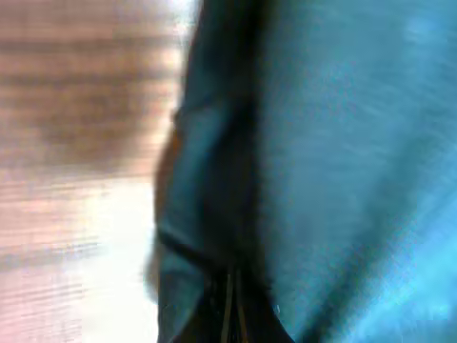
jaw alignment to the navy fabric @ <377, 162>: right: 0.055 meters; up: 0.024 meters
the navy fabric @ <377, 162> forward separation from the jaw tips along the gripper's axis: 0.036 meters
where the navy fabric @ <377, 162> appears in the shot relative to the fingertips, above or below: above
